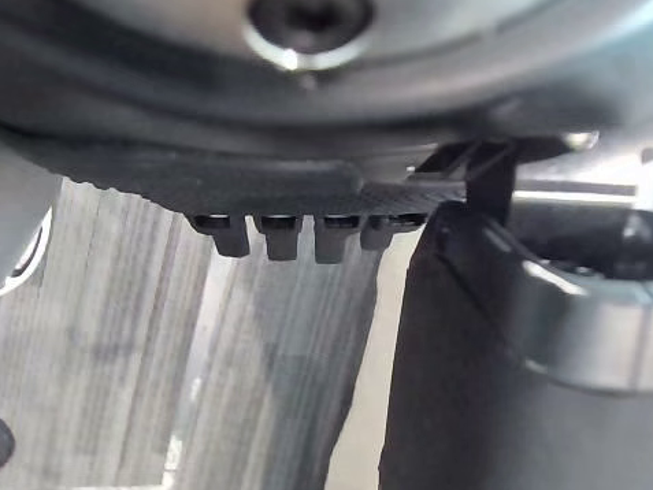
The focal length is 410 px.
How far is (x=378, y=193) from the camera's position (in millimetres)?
79

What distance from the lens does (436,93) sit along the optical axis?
0.048m

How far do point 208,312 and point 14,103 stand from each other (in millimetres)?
581

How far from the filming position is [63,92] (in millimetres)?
51

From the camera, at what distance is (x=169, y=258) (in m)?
0.573

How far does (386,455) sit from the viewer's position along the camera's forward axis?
0.073m

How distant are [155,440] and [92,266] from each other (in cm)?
28.3

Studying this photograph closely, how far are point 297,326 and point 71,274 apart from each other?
1.112ft

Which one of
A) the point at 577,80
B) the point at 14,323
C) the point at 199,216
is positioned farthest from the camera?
the point at 14,323

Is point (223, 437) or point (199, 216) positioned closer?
point (199, 216)

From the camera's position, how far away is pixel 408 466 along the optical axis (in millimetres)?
63

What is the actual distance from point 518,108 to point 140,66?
0.043m

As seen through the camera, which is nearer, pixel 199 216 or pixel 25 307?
pixel 199 216

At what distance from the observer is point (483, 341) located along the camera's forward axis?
0.050 meters

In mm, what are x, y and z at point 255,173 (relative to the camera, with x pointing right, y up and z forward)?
(-12, 11, 67)

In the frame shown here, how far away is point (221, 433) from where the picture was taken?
631 mm

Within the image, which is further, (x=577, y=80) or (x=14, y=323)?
(x=14, y=323)

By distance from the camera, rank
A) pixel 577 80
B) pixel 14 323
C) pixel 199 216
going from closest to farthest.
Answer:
pixel 577 80
pixel 199 216
pixel 14 323

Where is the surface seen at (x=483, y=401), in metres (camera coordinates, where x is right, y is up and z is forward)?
(0.019, -0.019, 0.050)

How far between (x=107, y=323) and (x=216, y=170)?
0.576 m

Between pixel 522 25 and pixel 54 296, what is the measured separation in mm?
617

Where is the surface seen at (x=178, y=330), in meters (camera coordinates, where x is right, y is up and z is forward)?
(-0.222, -0.128, 0.589)

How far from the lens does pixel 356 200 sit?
8.5 cm
